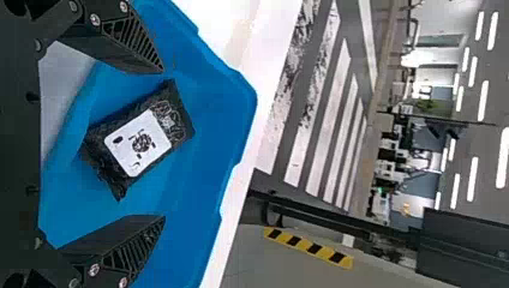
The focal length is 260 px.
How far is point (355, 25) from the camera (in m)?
3.96
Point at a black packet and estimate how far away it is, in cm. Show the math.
Pixel: (133, 139)
Edges: (96, 171), (180, 101)
Span in the image = √((180 − 96)² + (171 − 101)²) = 109 px
Physical span ≈ 12.9 cm
Depth = focal length × physical span ÷ span in the image = 260 × 12.9 ÷ 109 = 30.8 cm
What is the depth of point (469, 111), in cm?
674.3
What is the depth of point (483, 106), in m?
6.04
